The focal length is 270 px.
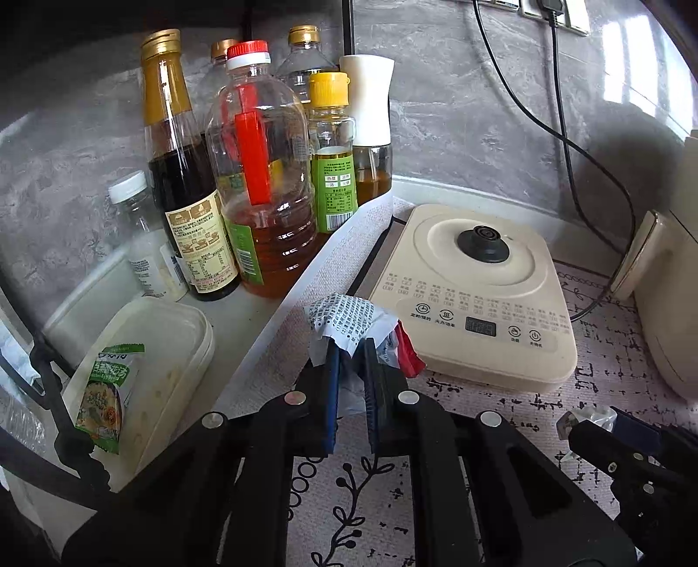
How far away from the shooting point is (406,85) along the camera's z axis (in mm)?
254

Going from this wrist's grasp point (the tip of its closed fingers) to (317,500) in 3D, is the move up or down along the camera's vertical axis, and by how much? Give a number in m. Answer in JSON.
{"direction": "down", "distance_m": 0.090}

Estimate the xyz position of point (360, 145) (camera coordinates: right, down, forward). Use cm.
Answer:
(1.3, -13.9, 25.2)

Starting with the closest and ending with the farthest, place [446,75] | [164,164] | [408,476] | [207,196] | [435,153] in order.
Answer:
[408,476] < [164,164] < [207,196] < [446,75] < [435,153]

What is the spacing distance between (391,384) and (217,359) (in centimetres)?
15.9

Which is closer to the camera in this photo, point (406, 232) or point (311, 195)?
point (311, 195)

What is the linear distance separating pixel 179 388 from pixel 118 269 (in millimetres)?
172

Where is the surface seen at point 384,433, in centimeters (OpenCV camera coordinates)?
(1.0, 4.4, 6.7)

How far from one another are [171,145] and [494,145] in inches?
13.10

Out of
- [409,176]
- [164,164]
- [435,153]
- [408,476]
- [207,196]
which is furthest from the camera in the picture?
[409,176]

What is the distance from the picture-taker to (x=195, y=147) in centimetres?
16.7

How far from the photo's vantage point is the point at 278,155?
173 mm

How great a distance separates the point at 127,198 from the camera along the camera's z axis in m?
0.165

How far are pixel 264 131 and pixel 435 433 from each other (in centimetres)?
18.8

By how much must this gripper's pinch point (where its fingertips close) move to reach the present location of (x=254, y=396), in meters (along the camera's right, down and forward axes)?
(-0.056, 0.035, 0.012)

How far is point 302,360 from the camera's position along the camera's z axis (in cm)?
17.5

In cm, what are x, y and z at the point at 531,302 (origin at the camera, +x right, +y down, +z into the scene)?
(15.2, 1.9, 18.5)

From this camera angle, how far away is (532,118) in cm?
20.1

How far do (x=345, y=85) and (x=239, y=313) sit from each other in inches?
8.88

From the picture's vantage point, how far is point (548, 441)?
120mm

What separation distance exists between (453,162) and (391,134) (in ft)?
0.284

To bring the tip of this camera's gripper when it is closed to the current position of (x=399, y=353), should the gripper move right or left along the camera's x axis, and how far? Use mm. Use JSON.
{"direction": "right", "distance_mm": 27}

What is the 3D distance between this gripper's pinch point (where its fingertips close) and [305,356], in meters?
0.059

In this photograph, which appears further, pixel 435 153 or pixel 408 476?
pixel 435 153

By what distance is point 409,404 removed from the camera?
0.074 metres

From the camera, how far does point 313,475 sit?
12.5cm

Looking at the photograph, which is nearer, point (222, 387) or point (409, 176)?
point (222, 387)
